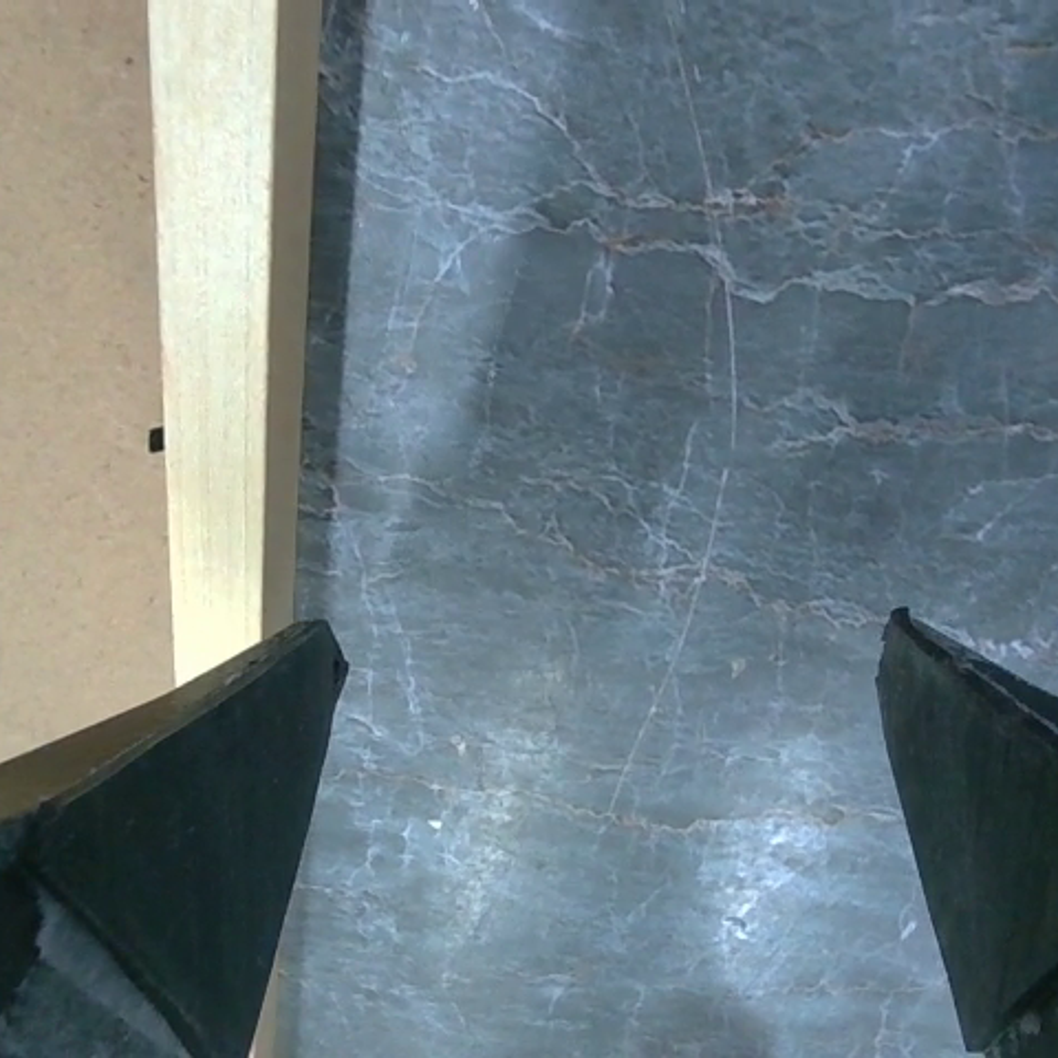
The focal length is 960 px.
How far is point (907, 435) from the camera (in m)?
0.146
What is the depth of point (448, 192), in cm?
13.2
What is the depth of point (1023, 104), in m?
0.120
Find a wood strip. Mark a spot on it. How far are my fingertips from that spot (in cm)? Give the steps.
Where the fingertips would meet: pixel (604, 640), depth ≈ 15.0 cm
Wood strip: pixel (232, 45), depth ≈ 11.4 cm
Ahead = object depth - fingertip depth = 11.4 - 15.0 = -3.6 cm
Right of the fingertips ≈ -4.4 cm
Down from the fingertips ≈ -7.6 cm
Straight-line distance = √(ahead² + right² + down²) = √((-3.6)² + (-4.4)² + (-7.6)²) = 9.5 cm
